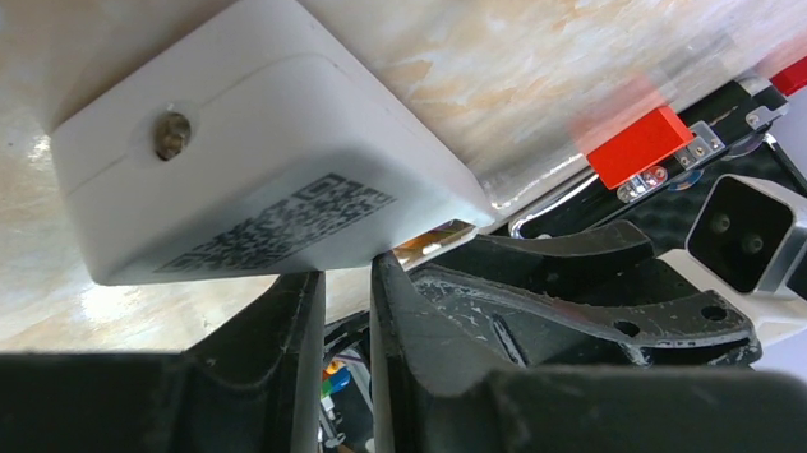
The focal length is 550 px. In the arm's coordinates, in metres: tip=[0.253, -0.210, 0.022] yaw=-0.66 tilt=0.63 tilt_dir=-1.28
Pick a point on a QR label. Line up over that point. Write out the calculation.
QR label: pixel (335, 200)
Going straight down, the gripper lands at: (315, 215)
Error right in the picture ≈ -0.005 m, after correcting for the viewing angle (in raw pixels, the point is right of the landing spot)
Error up in the picture ≈ 0.072 m
Picture right, in the arm's axes = (cos(yaw), sin(yaw)) = (cos(-0.66), sin(-0.66)) = (0.790, -0.613)
Picture up, in the arm's axes = (-sin(yaw), cos(yaw)) = (0.613, 0.790)
Move = error right × picture right + error up × picture up = -0.005 × (0.790, -0.613) + 0.072 × (0.613, 0.790) = (0.040, 0.060) m
New position = tip + move = (0.253, -0.210) + (0.040, 0.060) = (0.293, -0.150) m
Distance to move = √(0.040² + 0.060²) = 0.072 m
Lined up to begin with (within 0.02 m)? 0.072 ≥ 0.02, so no
